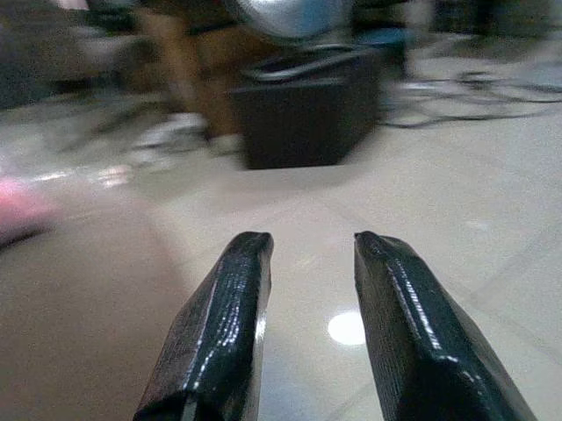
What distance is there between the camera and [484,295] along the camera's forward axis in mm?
808

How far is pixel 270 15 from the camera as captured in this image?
3.552 ft

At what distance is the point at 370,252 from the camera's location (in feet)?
0.27

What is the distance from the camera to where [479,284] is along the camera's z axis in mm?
830

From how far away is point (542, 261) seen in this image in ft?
2.81

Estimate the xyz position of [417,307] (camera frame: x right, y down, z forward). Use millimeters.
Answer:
(24, 17, 63)

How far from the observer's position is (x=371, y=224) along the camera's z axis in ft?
3.28

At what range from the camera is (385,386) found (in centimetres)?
7.0

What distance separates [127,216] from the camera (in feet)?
1.83

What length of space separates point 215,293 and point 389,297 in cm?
3.4

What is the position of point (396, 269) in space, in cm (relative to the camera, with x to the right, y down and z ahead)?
(2.3, 1.2, 7.2)

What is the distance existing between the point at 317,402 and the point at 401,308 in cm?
67.8

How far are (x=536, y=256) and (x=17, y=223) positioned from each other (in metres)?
1.05

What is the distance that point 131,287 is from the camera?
427 mm

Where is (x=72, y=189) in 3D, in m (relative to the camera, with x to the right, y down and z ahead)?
(-0.373, -0.043, 0.628)
